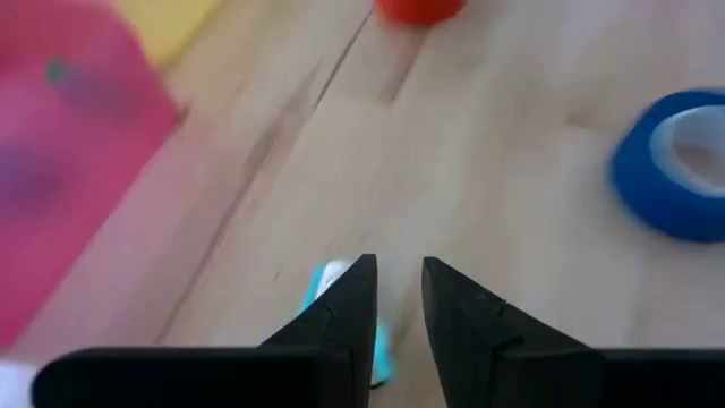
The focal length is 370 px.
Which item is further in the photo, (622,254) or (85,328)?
(85,328)

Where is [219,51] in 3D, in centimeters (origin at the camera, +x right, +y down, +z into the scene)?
(-10.2, -10.9, 25.4)

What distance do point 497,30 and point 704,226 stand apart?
0.148 m

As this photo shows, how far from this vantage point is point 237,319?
0.171 m

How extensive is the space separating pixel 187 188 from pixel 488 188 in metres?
0.164

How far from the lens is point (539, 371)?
46 millimetres

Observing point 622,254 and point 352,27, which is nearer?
point 622,254

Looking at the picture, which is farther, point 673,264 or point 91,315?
point 91,315

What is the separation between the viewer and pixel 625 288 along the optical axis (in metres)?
0.150

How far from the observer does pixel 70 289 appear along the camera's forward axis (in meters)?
0.192

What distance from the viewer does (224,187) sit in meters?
0.204

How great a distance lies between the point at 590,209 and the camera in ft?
0.544

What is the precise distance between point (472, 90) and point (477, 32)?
0.045 metres

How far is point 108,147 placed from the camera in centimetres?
19.0

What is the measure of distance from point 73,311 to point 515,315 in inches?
8.52

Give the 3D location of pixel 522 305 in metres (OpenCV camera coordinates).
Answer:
(0.066, 0.041, 0.154)

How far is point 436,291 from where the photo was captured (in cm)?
8.6

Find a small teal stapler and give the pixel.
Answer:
[326, 287]
